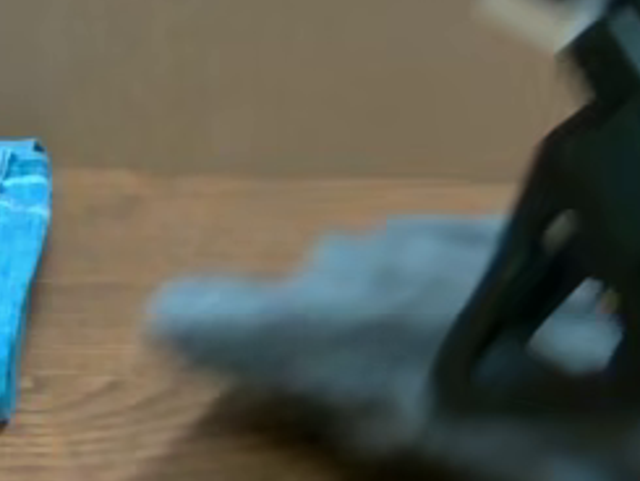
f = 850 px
distance camera to the point at (385, 197) (meters) = 0.603
the point at (374, 375) depth estimate (meters) = 0.309
direct distance the point at (385, 197)–the point at (3, 301) (meters) = 0.303
est. distance the point at (374, 375) to the point at (205, 22) (meters) = 0.338
